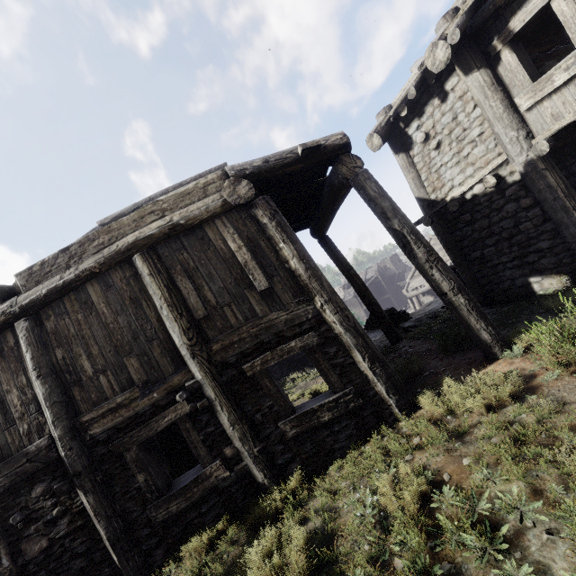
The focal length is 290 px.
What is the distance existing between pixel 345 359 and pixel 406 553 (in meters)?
2.65

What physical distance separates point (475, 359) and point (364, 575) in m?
4.20

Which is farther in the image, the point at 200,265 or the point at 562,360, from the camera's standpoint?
the point at 200,265

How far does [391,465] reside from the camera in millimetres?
3828

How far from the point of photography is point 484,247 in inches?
299

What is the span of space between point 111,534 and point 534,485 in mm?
5710

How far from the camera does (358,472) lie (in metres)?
4.07

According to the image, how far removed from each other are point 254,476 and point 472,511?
124 inches

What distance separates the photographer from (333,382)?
4.96 meters

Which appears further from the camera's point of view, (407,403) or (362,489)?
(407,403)

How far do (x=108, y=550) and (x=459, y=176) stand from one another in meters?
10.5

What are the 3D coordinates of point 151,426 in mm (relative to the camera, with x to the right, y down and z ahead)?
(-2265, 2295, 4785)

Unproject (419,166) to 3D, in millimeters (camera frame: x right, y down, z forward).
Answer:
(3820, -3507, 8344)

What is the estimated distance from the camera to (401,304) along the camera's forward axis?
51.7 metres

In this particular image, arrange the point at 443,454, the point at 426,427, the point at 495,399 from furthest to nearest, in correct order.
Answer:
the point at 426,427, the point at 495,399, the point at 443,454

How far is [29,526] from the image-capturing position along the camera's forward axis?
460cm

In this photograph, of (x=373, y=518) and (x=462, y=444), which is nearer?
(x=373, y=518)

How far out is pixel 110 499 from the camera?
15.1ft

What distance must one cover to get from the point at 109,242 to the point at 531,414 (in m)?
6.95

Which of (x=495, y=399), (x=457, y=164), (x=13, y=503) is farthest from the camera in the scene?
(x=457, y=164)

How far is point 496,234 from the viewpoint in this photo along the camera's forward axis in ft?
23.7

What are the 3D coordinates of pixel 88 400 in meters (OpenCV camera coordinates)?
(-3.40, 1.91, 4.91)

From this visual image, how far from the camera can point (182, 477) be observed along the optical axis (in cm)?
500
